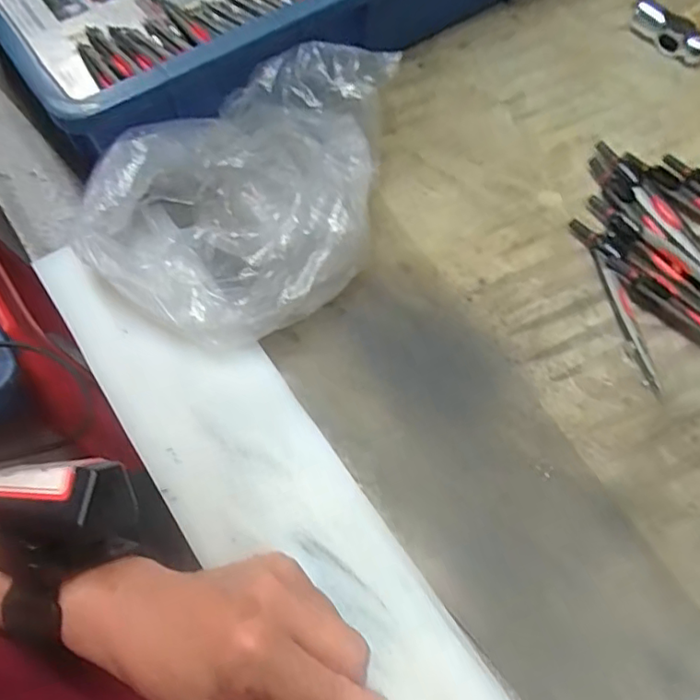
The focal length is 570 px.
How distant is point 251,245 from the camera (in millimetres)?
325

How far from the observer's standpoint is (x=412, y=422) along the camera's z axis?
338 millimetres

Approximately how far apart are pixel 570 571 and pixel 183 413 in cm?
23.2

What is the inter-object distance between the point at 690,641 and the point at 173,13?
0.546 m

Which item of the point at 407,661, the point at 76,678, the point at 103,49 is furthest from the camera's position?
the point at 103,49

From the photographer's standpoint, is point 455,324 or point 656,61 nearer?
point 455,324

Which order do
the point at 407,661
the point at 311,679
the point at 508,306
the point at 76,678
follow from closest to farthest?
1. the point at 311,679
2. the point at 76,678
3. the point at 407,661
4. the point at 508,306

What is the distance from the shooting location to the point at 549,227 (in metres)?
0.406

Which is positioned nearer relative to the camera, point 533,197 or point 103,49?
point 533,197

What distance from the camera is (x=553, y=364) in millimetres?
358

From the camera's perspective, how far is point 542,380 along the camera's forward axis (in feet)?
1.158

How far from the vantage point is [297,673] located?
19.1cm

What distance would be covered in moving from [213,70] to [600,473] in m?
0.336

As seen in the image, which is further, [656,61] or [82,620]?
[656,61]

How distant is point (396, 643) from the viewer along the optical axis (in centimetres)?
27.5

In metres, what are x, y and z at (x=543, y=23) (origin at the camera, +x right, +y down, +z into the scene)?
(0.155, -0.258, 0.505)

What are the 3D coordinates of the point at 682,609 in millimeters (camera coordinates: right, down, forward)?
(174, 137, 288)

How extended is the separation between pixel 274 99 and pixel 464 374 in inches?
8.75

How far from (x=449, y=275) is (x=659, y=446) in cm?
16.5

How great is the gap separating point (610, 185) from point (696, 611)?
10.93 inches

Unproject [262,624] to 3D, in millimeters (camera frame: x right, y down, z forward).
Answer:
(-32, 100, 192)

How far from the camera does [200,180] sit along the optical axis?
1.246 ft

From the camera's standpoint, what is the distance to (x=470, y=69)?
0.477 metres
